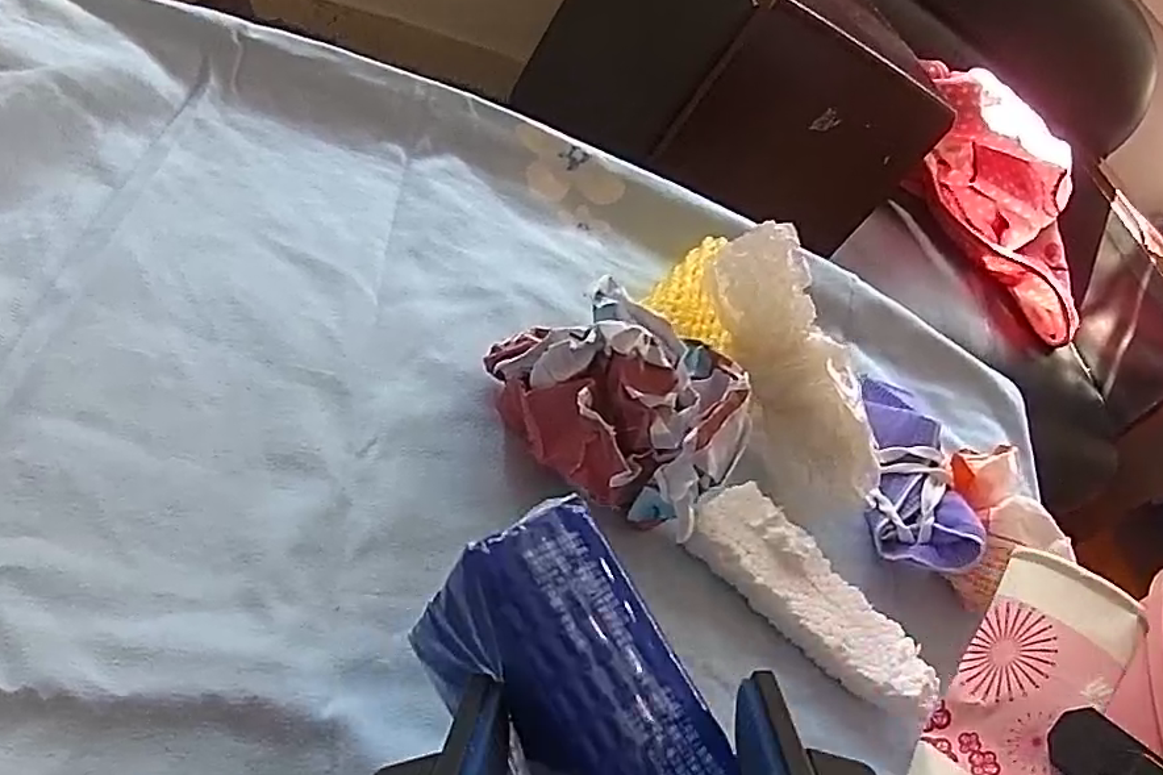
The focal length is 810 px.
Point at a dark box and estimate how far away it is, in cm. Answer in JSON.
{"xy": [741, 38], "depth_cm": 48.7}
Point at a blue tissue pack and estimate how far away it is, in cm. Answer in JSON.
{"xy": [591, 711], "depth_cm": 11.4}
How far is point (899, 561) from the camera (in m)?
0.280
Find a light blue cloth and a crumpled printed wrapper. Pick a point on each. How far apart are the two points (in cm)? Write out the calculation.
Light blue cloth: at (38, 419), depth ≈ 15.9 cm
Crumpled printed wrapper: at (621, 411), depth ≈ 20.7 cm
Gap across the image ≈ 14.2 cm
Depth gap = 20.7 - 15.9 = 4.8 cm
Straight-line distance = √(gap across the image² + depth gap²) = √(14.2² + 4.8²) = 15.0 cm
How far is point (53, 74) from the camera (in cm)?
19.0
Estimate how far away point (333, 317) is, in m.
0.222
